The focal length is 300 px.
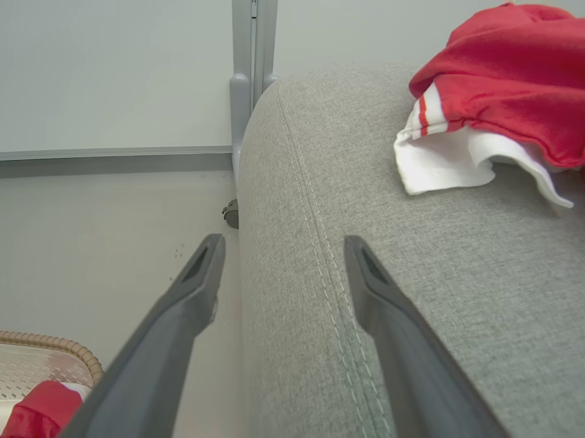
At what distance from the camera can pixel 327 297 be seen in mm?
148

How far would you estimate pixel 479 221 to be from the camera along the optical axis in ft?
0.495

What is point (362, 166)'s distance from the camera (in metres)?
0.192

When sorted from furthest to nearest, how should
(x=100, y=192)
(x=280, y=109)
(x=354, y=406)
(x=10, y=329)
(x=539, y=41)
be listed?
(x=100, y=192) → (x=10, y=329) → (x=280, y=109) → (x=539, y=41) → (x=354, y=406)

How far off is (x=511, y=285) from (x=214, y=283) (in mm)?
121

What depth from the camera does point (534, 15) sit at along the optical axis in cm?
20.3

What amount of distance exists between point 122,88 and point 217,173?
0.264m

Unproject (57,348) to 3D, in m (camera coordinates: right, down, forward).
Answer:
(-0.228, 0.127, 0.269)

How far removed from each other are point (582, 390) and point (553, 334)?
1.9cm

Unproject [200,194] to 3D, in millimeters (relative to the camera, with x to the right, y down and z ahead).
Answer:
(-208, -55, 657)

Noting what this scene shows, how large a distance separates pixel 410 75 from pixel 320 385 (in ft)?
0.925

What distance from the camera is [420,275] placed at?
13.7 centimetres

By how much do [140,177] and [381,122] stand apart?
0.620 metres

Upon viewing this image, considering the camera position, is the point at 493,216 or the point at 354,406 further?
the point at 493,216

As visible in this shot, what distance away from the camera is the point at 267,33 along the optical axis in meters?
0.536

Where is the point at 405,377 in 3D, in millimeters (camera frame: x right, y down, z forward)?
(24, 33, 64)

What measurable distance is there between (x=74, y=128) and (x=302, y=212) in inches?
24.52

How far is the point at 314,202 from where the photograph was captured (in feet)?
0.617

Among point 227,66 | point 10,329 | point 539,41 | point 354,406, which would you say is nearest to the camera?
point 354,406

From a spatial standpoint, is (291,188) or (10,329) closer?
(291,188)

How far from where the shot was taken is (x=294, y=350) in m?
0.149

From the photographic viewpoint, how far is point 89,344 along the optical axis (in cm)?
40.9

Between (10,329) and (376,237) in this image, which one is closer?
(376,237)
